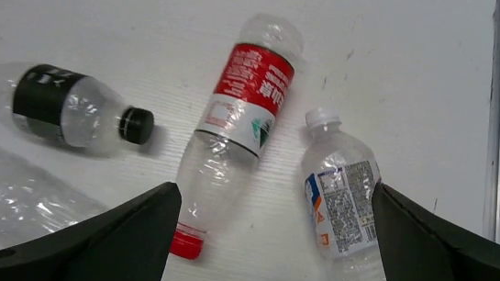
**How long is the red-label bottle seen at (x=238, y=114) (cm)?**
22.6 cm

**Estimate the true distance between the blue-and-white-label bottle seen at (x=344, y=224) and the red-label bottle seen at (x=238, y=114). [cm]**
12.5 cm

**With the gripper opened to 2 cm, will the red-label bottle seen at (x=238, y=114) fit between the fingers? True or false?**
false

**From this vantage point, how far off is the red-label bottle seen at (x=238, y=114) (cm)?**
30.0 cm

